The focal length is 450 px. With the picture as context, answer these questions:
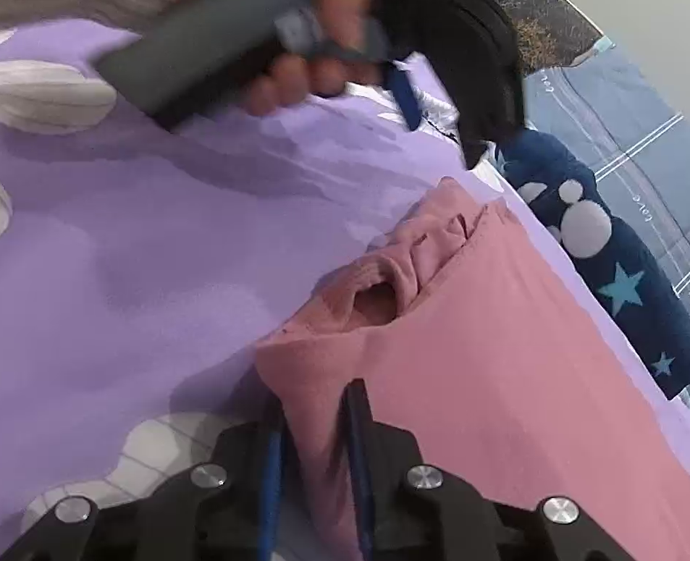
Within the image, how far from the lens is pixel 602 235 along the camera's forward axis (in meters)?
0.430

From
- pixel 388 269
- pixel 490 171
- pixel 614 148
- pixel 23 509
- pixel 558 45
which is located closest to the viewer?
pixel 23 509

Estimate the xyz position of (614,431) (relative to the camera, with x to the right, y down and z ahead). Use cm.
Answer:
(16.5, 9.1, 22.4)

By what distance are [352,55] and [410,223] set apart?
0.083 metres

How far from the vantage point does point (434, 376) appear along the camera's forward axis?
5.93 inches

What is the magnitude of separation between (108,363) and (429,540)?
3.37 inches

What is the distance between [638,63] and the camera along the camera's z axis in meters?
0.961

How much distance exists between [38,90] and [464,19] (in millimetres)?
177

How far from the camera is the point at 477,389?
0.531 feet

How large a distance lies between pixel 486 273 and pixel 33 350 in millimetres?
196

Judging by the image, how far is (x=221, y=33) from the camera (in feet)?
0.408

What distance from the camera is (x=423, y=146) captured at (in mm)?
343

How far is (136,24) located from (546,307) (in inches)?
10.11

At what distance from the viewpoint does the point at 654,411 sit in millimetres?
306

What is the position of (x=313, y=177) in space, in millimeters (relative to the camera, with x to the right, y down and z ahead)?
(-15, -50, 214)

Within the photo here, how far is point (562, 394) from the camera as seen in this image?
0.205m

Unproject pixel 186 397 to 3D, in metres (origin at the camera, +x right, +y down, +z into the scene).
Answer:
(-0.041, 0.031, 0.109)

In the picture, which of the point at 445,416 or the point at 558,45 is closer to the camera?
the point at 445,416

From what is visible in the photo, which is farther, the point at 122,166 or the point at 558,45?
the point at 558,45

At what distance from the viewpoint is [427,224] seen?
21.2 cm

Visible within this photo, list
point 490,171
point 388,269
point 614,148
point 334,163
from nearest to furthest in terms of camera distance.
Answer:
point 388,269 < point 334,163 < point 490,171 < point 614,148

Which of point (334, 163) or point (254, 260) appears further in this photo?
point (334, 163)
